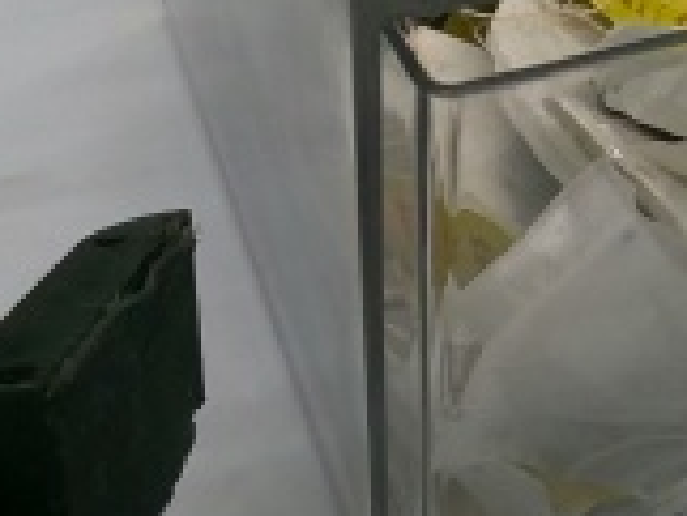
The camera depth at the spot at <181, 74> is 24.7 centimetres.
Measured from the camera, the spot at <224, 121> is 18.8 centimetres away.
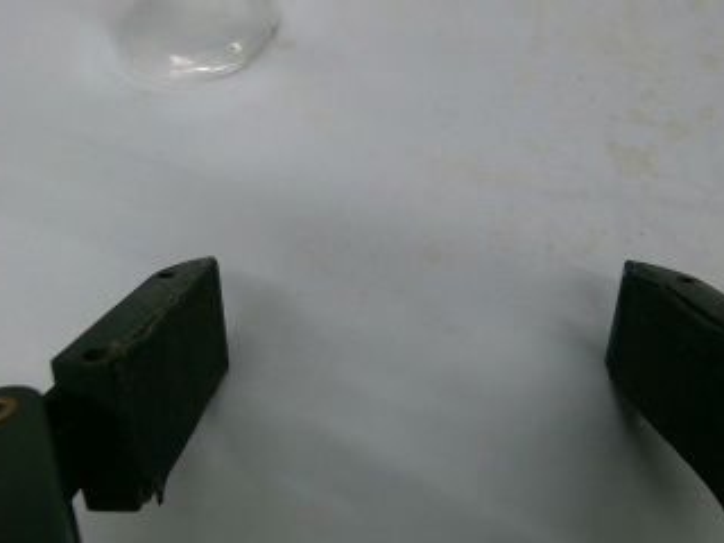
The camera depth at the spot at <512, 302> is 10.9 centimetres.
Measured from the camera, the spot at <383, 503> is 9.1 centimetres away.
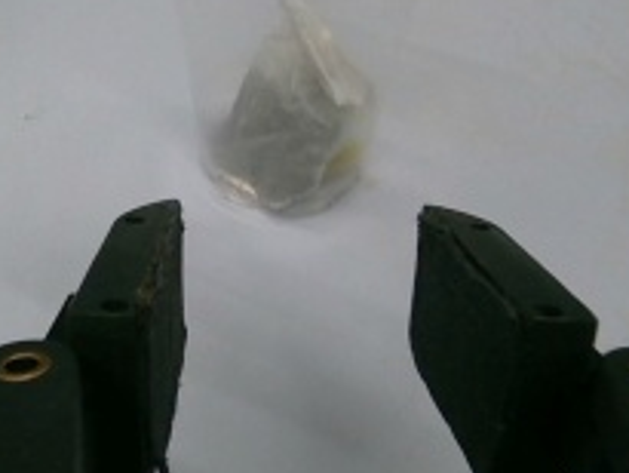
The camera depth at the spot at <369, 253> is 18.8 centimetres.
Measured from the camera, the spot at <418, 443> is 15.7 centimetres away.
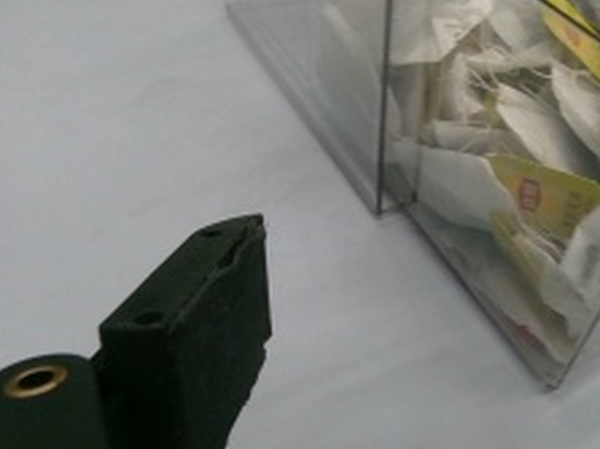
The camera depth at the spot at <60, 256> is 21.1 centimetres.
Measured from the camera, the spot at <133, 237> is 21.5 centimetres away.
